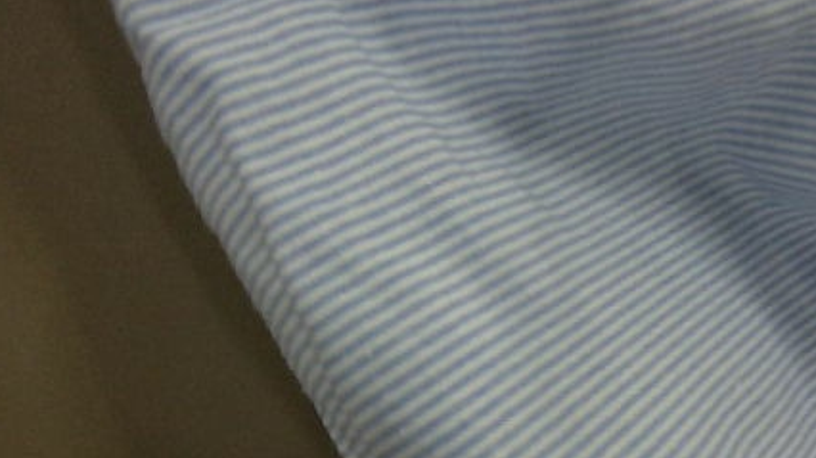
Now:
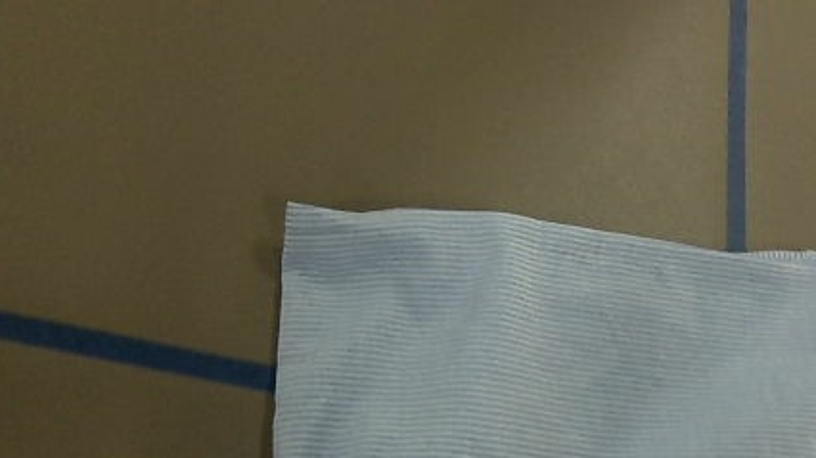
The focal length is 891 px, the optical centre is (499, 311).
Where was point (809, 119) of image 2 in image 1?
out of view
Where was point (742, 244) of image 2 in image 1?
out of view
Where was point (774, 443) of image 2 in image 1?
out of view
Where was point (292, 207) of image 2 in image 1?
out of view
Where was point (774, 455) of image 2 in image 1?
out of view
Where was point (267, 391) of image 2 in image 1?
out of view
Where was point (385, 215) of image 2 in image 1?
out of view
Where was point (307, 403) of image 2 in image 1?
out of view
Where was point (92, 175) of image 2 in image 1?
out of view
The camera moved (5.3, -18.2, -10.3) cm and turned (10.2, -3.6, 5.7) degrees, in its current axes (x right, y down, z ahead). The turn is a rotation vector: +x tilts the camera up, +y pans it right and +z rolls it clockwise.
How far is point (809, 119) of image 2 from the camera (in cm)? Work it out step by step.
Match in image 1: out of view, so can't triangulate
Depth ≈ 45.8 cm
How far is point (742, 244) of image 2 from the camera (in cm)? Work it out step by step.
Match in image 1: out of view, so can't triangulate
Depth ≈ 41.8 cm
